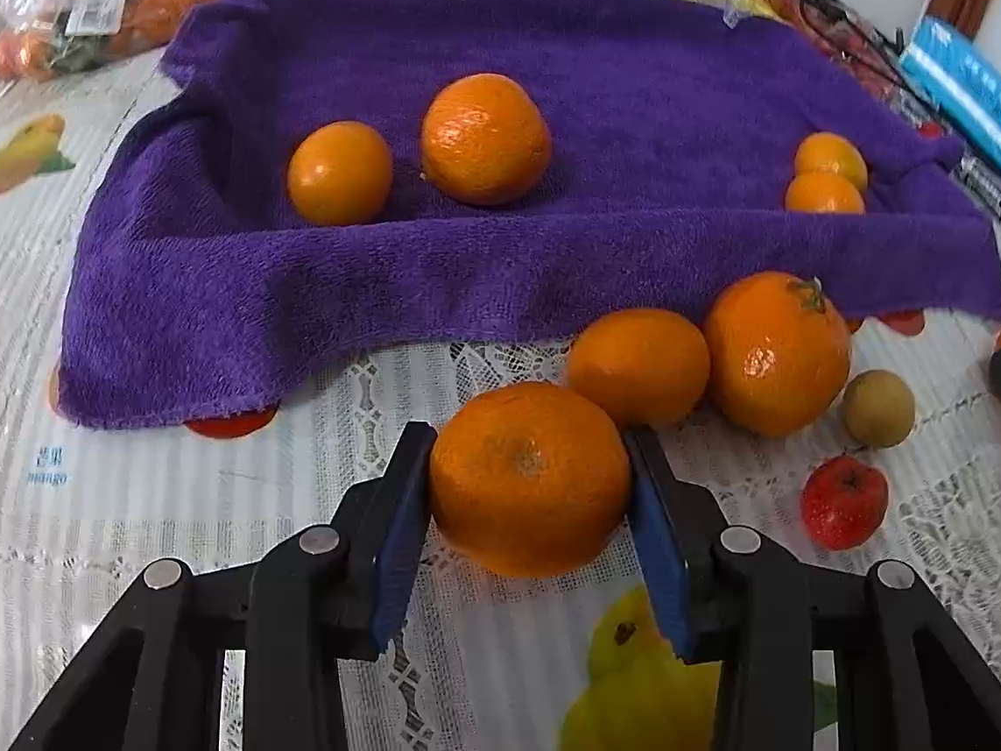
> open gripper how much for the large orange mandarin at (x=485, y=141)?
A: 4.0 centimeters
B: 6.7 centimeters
A
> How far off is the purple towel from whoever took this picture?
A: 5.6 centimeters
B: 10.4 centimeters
B
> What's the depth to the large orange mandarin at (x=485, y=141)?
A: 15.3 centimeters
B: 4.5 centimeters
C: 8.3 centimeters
A
